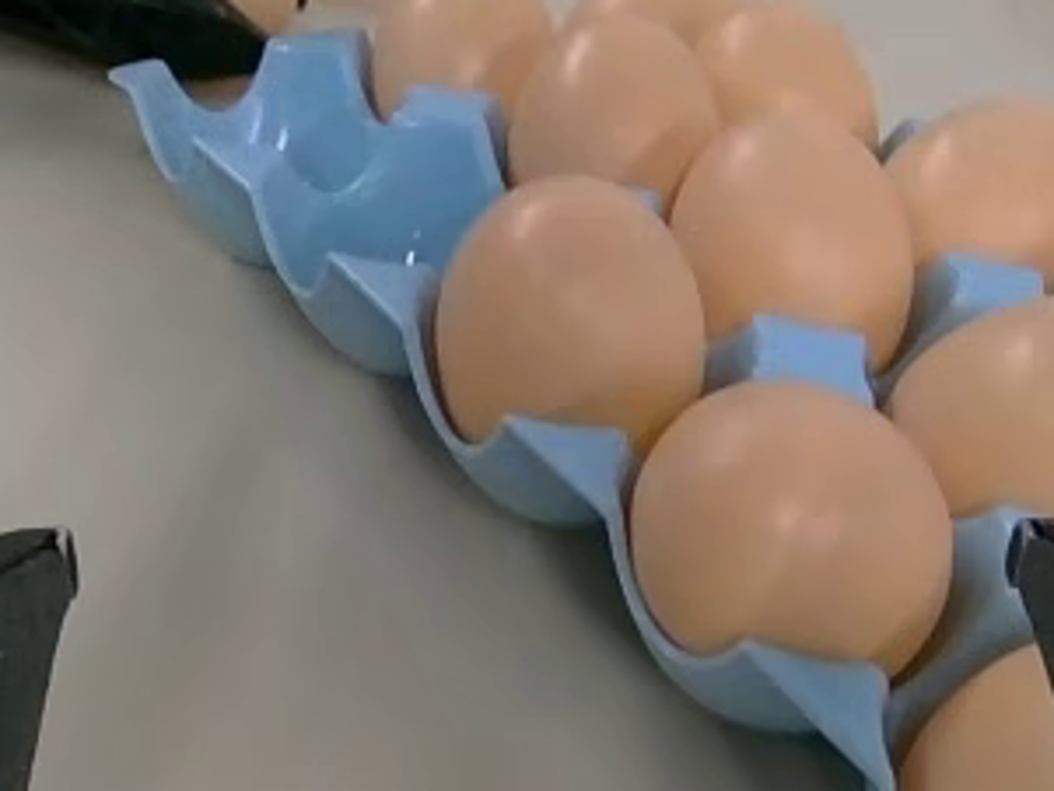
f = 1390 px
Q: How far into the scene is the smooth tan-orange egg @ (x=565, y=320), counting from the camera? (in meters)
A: 0.200 meters
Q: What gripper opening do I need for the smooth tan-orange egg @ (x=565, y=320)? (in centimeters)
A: 3.9 centimeters
